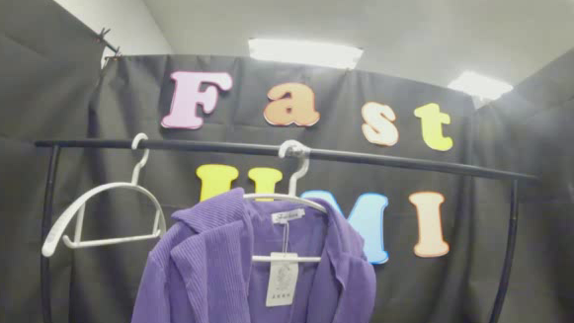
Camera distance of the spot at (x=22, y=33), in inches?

32.8 inches

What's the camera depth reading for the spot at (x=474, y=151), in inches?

47.2 inches

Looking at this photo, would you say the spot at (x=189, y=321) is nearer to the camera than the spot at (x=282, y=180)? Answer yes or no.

yes

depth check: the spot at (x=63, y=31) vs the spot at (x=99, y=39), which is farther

the spot at (x=99, y=39)

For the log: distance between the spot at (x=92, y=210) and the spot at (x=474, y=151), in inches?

63.1 inches

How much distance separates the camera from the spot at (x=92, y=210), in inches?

41.2 inches

